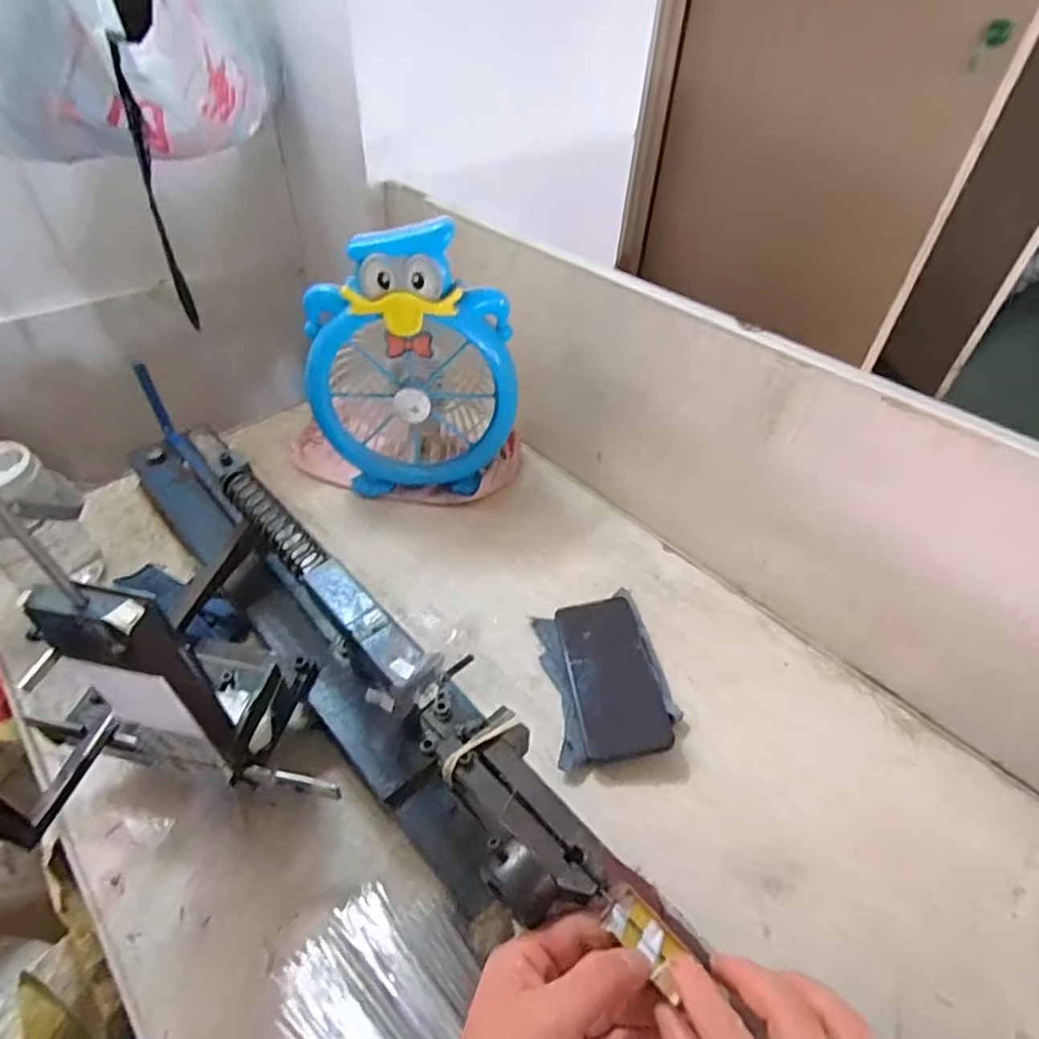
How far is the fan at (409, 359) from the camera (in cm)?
69.4
